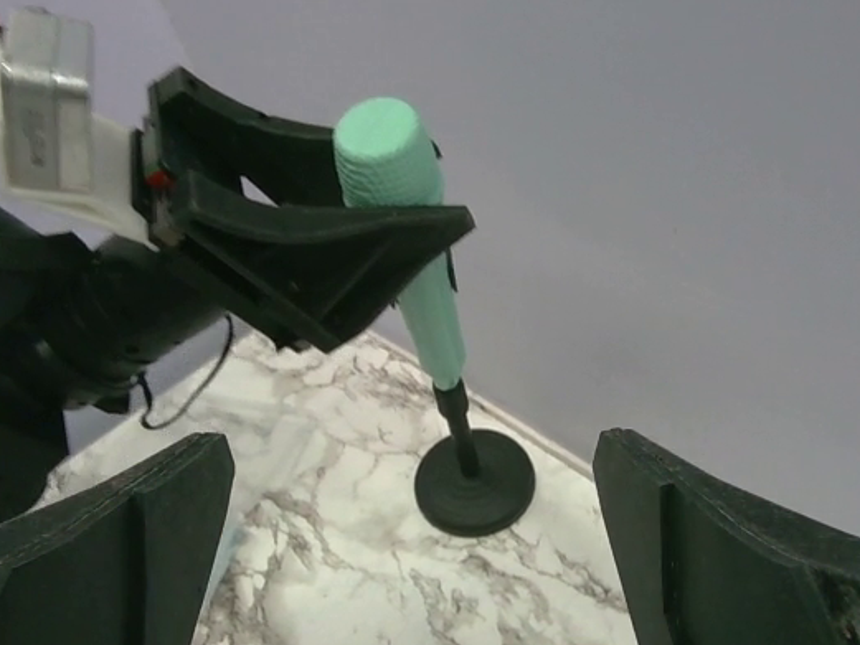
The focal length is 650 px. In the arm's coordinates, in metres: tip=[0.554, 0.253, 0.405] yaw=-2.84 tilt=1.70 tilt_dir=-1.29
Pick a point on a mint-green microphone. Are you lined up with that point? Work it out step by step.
Mint-green microphone: at (476, 480)
Spot straight below the gripper: below the image
Error right in the image ~ -0.018 m
Error up in the image ~ 0.257 m
Image right, in the arm's axes = (cos(yaw), sin(yaw)) = (cos(-2.84), sin(-2.84)) = (-0.955, -0.297)
Image up, in the arm's axes = (-sin(yaw), cos(yaw)) = (0.297, -0.955)
Move = error right * image right + error up * image up = -0.018 * (-0.955, -0.297) + 0.257 * (0.297, -0.955) = (0.094, -0.240) m
Goal = tip + move = (0.554, 0.253) + (0.094, -0.240) = (0.648, 0.013) m
Length of the move = sqrt(0.094**2 + (-0.240)**2) = 0.258 m
Lined up (within 0.02 m)? 0.258 >= 0.02, so no
